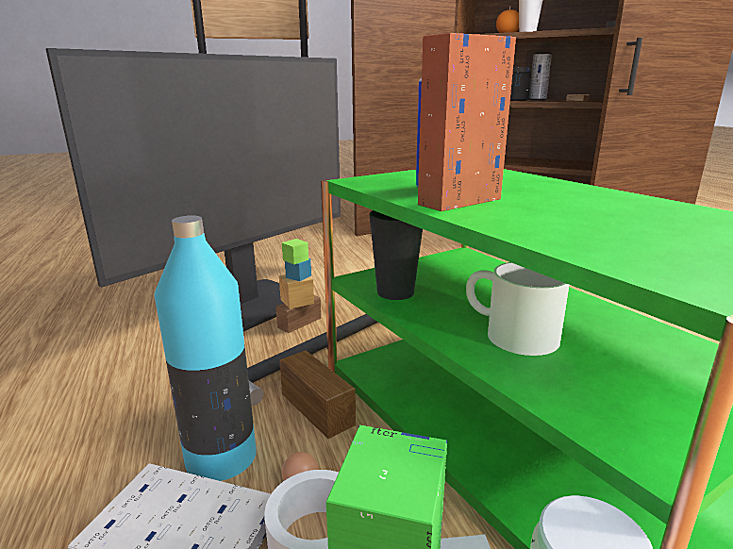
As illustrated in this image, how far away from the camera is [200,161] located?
87.4 centimetres

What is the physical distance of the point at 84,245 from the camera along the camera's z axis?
143.9cm

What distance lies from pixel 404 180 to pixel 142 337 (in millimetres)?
582

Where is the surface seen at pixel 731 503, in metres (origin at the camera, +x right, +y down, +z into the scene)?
(0.393, 0.246, 0.534)

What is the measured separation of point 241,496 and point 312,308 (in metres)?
0.459

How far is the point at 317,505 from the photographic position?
1.779ft

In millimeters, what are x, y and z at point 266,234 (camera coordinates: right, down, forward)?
(-209, -84, 1029)

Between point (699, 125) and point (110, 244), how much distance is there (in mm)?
1343

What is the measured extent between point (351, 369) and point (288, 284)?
0.215 m

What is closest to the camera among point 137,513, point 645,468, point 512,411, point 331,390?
point 645,468

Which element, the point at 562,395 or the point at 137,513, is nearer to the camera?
the point at 562,395

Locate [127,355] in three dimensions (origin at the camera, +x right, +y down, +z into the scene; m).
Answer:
(-0.418, 0.141, 0.862)

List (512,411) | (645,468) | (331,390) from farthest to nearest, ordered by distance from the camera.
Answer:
(331,390) → (512,411) → (645,468)

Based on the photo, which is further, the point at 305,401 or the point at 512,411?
the point at 305,401

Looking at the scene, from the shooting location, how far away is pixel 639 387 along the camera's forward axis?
480mm

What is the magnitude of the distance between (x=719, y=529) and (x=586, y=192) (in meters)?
0.384

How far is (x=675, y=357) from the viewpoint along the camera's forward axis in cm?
53.1

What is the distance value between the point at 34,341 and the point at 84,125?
1.446ft

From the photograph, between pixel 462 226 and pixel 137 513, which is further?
pixel 137 513

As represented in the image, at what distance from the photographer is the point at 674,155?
4.031 ft

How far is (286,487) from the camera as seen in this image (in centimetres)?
51.7

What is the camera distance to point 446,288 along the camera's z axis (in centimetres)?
70.9

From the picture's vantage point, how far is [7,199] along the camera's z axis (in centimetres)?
201.7
